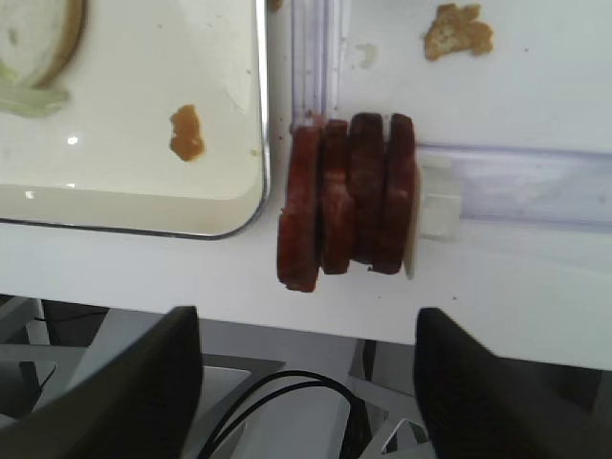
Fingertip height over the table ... 4.3 in
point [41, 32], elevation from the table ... 0.6 in
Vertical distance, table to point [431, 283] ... 0.0 in
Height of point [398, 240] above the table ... 2.3 in
